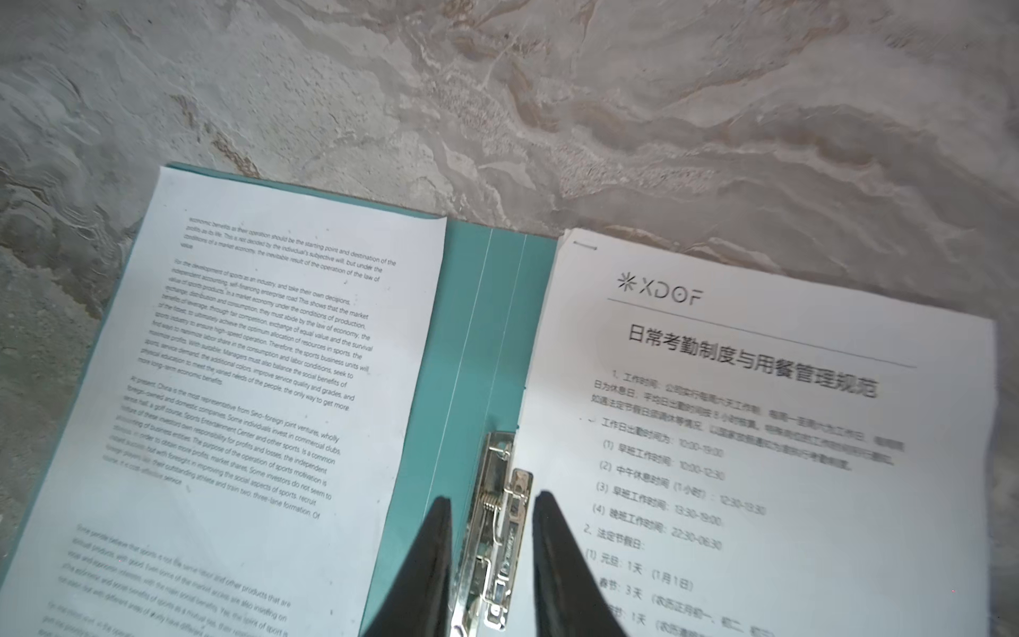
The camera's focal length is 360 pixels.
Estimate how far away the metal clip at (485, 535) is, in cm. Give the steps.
Physical size: about 2.8 cm
Edge pixels: (466, 532), (521, 542)
Apparent size = sqrt((521 - 466)^2 + (542 - 532)^2) = 56 px
Depth = focal length * physical size / apparent size = 360 * 2.8 / 56 = 18.0 cm
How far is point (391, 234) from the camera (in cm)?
21.9
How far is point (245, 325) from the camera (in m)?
0.219
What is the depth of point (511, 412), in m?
0.193
